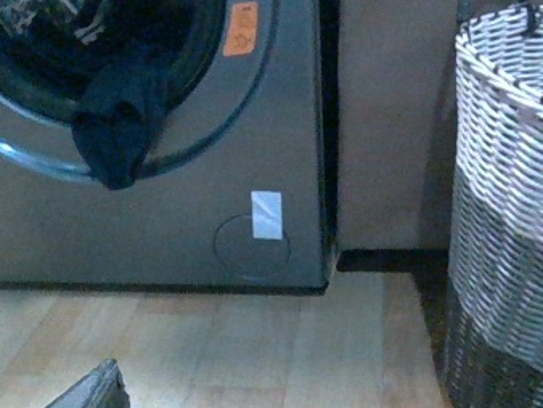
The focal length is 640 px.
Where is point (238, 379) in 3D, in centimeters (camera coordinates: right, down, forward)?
(-4.3, 23.6, 85.5)

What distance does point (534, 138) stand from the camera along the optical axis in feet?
1.702

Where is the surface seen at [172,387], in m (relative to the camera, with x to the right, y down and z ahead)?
(-0.131, 0.246, 0.858)

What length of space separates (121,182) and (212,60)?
7.93 inches

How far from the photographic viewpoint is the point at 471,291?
25.89 inches

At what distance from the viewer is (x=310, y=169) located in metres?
0.854

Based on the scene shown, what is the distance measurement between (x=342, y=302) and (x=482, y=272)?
37.2 cm

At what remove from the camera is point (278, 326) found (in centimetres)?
95.3

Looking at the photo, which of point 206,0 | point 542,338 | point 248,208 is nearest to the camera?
point 542,338

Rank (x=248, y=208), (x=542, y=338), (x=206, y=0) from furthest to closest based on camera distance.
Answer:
(x=248, y=208)
(x=206, y=0)
(x=542, y=338)

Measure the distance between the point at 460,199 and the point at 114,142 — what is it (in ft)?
1.460

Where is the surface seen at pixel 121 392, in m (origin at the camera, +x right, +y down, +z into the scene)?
(-0.023, 0.029, 0.100)

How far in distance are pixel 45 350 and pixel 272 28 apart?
0.550 meters

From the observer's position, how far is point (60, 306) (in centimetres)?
101.1

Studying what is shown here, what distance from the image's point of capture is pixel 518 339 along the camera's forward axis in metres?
0.612

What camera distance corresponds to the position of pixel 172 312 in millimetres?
999

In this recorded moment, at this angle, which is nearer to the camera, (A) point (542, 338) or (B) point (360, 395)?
(A) point (542, 338)

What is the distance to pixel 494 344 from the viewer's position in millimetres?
642

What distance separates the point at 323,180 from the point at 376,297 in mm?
226

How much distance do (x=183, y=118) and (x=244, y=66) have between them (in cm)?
11.0

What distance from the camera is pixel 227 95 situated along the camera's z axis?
2.722 feet

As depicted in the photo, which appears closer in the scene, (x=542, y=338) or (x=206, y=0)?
(x=542, y=338)
